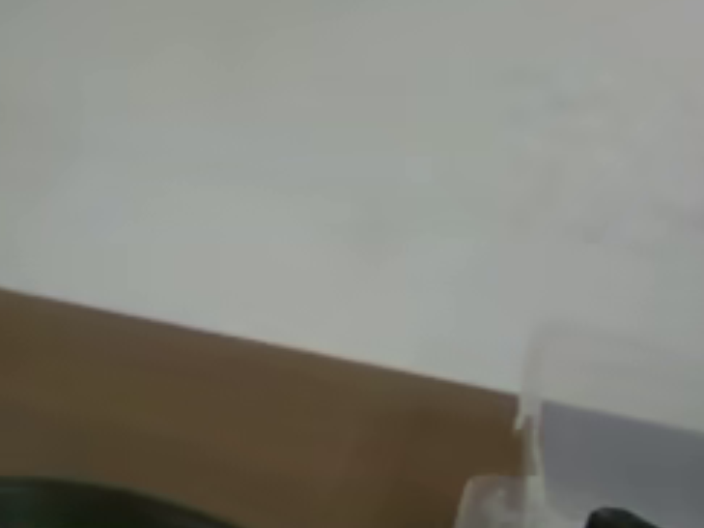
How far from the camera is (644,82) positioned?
0.587m

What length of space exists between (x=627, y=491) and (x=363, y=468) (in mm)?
135

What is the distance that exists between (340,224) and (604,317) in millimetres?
169

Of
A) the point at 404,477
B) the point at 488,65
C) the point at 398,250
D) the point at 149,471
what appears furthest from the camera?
the point at 398,250

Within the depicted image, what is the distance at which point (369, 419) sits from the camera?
1.965ft

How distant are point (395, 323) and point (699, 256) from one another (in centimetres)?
18.2

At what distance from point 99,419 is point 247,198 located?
0.600 ft

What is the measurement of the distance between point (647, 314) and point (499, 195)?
113mm

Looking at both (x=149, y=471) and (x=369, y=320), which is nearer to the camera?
(x=149, y=471)

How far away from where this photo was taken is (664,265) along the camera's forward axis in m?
0.620

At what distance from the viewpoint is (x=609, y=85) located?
0.590 metres

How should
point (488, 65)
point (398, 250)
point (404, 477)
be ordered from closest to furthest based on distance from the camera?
1. point (404, 477)
2. point (488, 65)
3. point (398, 250)

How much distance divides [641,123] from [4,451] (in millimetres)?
410

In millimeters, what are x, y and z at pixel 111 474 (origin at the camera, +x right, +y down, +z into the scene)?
(-128, 113, 497)

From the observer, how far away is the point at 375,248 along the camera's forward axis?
641 millimetres

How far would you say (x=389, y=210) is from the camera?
632 mm

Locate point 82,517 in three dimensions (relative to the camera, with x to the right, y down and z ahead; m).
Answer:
(-0.127, 0.121, 0.439)

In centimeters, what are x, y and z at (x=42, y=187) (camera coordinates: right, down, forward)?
(-22.5, -5.5, 65.9)

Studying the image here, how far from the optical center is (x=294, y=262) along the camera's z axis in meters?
0.652

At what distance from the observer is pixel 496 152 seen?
2.005 feet

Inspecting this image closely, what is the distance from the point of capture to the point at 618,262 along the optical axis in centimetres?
62.3

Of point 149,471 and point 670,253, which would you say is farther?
point 670,253

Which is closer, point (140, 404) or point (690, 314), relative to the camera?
point (140, 404)
